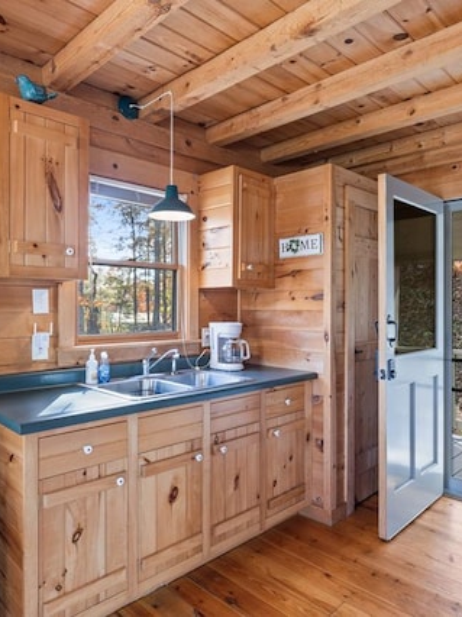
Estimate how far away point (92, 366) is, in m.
2.51
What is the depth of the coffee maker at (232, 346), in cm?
301.2
